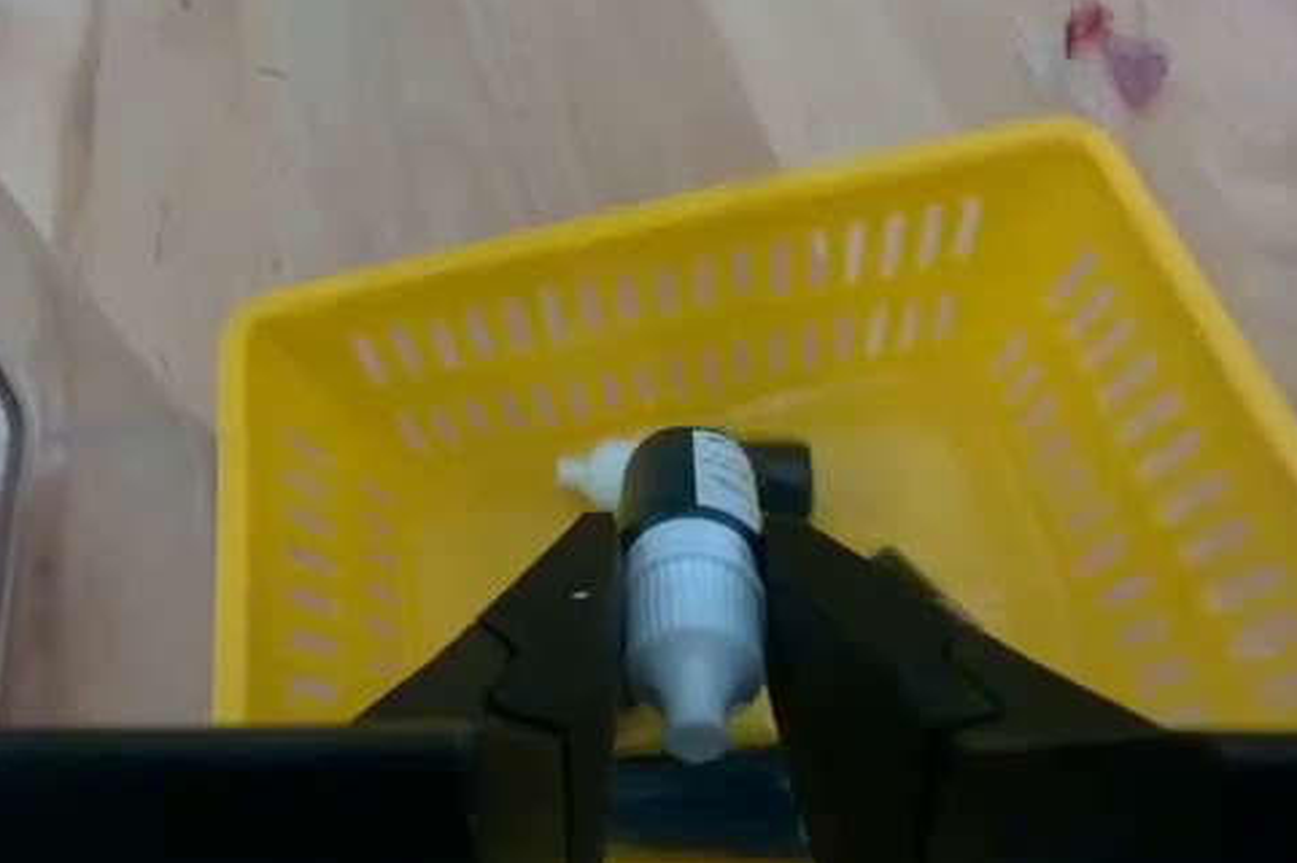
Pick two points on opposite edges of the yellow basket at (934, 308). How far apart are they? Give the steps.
Actual size ≈ 15.7 cm
Edges: (223, 419), (1296, 425)
Size in pixels = sqrt((1296 - 223)^2 + (425 - 419)^2) = 1073 px
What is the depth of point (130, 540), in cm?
19.5
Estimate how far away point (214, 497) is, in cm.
19.8
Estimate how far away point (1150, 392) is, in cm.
13.8
